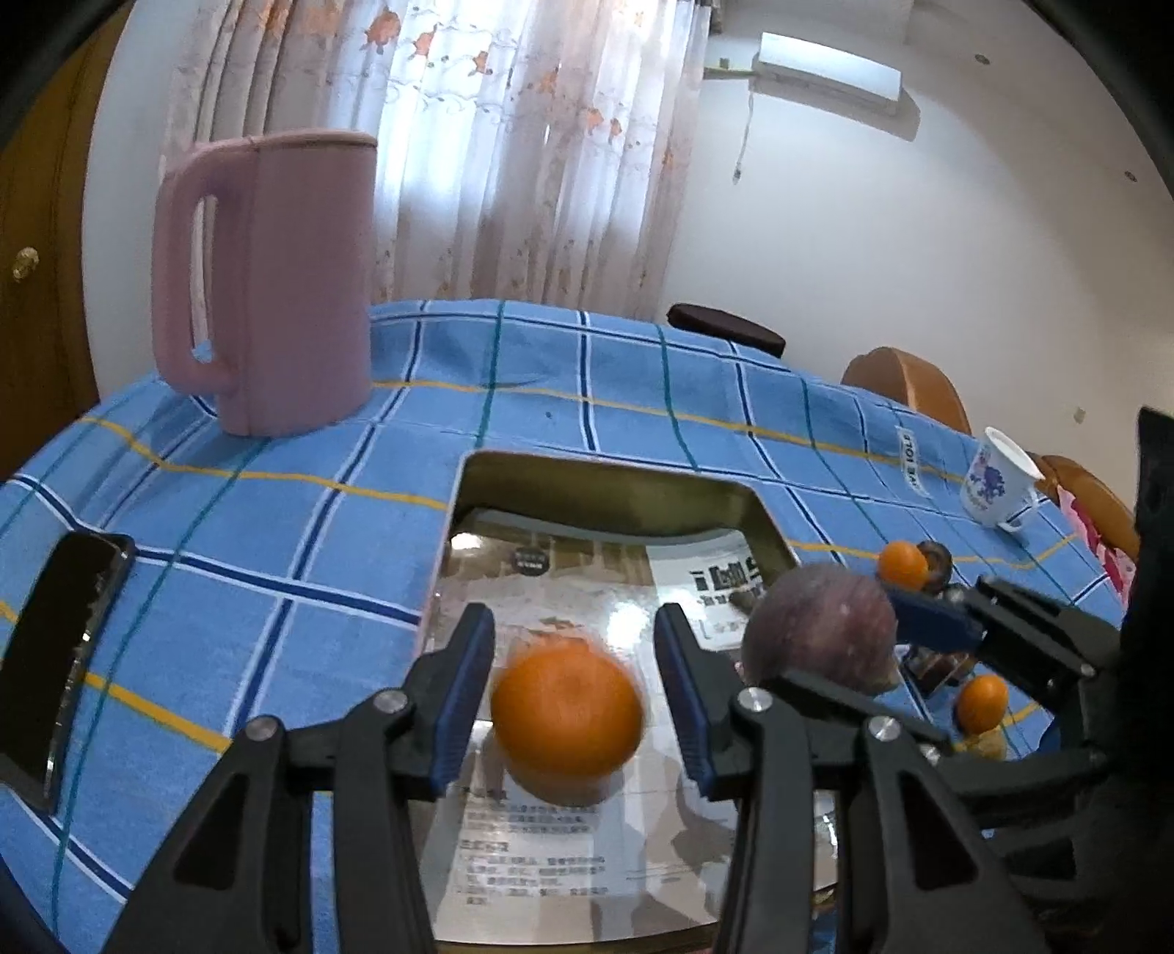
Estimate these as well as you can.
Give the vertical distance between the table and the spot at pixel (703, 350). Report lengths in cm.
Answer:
Its height is 5.4 centimeters.
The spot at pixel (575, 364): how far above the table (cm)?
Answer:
Its height is 2.5 centimeters.
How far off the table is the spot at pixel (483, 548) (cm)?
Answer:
Its height is 0.0 centimeters.
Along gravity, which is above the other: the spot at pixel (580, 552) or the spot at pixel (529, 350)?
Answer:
It's the spot at pixel (529, 350).
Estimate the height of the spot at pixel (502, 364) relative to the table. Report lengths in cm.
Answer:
It's 1.8 centimeters up.
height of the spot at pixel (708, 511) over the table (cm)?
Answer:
Its height is 2.4 centimeters.
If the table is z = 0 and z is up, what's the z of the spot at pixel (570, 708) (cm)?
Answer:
Its height is 3.4 centimeters.
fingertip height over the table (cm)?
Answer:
The drop is 4.8 centimeters.
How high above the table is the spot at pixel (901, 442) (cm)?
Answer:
Its height is 3.3 centimeters.
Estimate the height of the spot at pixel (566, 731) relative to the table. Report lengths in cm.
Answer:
Its height is 3.2 centimeters.
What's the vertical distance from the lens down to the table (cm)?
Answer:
It's 15.1 centimeters up.
